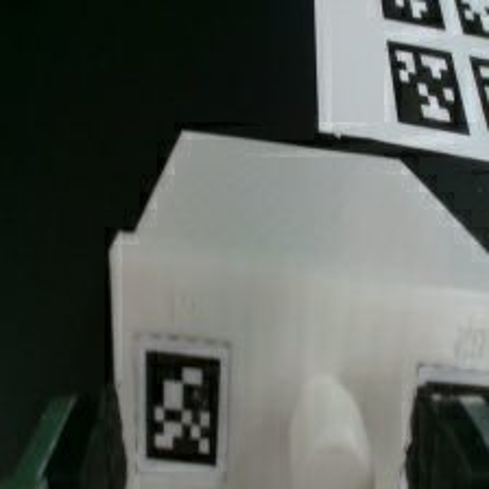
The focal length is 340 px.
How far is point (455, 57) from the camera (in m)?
0.249
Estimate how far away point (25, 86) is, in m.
0.215
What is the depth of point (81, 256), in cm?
17.7
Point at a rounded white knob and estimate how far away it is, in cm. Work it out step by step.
Location: (330, 446)
Edges: (291, 433), (365, 433)
Size in pixels = 365 − 291 = 74 px
True size ≈ 1.7 cm
Depth = focal length × true size / size in pixels = 340 × 1.7 / 74 = 7.8 cm
